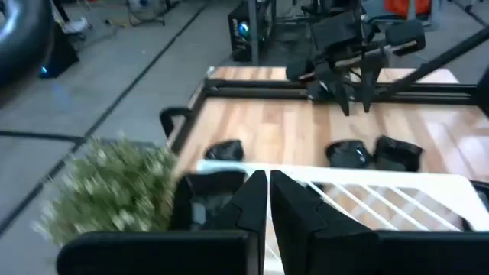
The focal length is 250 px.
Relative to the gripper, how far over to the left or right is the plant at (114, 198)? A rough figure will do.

0.16 metres to the left

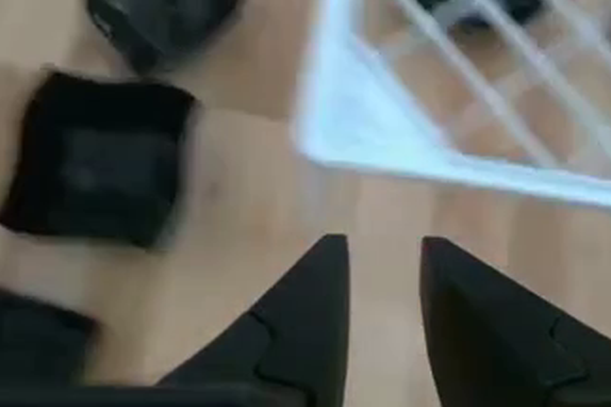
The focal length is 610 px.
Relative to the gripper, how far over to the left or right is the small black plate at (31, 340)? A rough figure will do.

0.16 metres to the left

